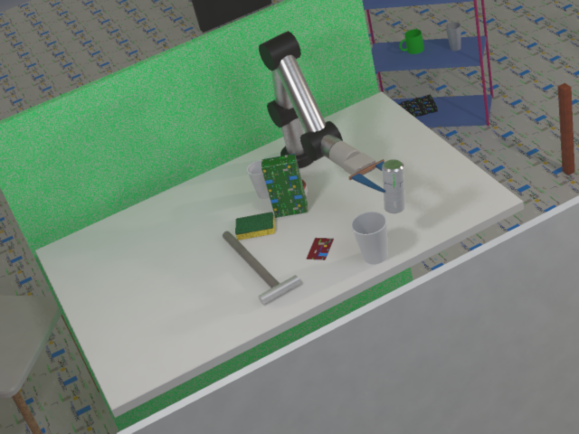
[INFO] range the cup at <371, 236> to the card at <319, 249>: 0.21m
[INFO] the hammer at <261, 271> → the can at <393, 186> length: 0.41m
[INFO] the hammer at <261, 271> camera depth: 2.60m
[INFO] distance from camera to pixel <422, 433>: 2.51m
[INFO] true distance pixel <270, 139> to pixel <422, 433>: 1.09m
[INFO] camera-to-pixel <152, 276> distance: 2.72m
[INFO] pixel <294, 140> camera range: 2.92m
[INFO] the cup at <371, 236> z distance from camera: 2.50m
